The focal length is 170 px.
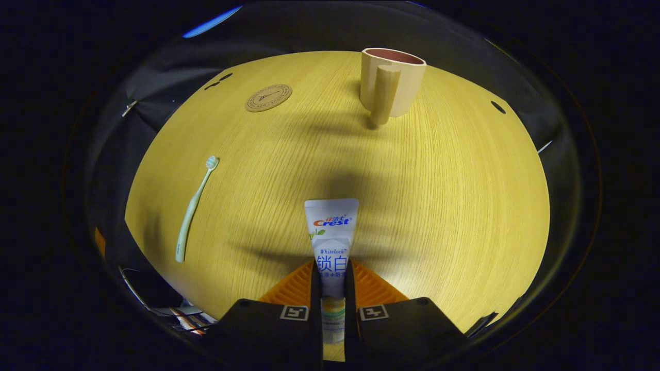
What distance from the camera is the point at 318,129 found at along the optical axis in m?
0.20

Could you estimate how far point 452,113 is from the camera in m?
0.20

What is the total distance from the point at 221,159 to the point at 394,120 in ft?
0.83

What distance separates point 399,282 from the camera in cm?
12.8

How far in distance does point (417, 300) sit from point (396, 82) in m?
0.19

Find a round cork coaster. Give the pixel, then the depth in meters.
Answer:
[268,97], 0.243 meters

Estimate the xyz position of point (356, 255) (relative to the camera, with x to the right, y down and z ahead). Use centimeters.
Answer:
(2.4, 7.0, 14.3)

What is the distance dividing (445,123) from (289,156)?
23.4cm

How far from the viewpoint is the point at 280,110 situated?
0.22m

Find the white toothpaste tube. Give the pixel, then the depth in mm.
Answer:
[331, 226], 129 mm

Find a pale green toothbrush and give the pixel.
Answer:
[188, 217]

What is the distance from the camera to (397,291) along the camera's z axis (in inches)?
3.24

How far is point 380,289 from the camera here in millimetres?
89

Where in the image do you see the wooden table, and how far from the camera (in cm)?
[454,196], 15.1 cm

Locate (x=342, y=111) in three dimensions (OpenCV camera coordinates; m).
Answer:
(0.016, -0.125, 0.209)

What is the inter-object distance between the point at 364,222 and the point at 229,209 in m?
0.15

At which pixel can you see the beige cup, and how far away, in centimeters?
(392,82), 11.4 centimeters

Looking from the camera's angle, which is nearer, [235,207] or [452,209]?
[452,209]

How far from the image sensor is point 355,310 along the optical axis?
0.07 m

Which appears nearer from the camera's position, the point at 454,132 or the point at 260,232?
the point at 260,232

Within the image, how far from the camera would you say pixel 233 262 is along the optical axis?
14.9cm
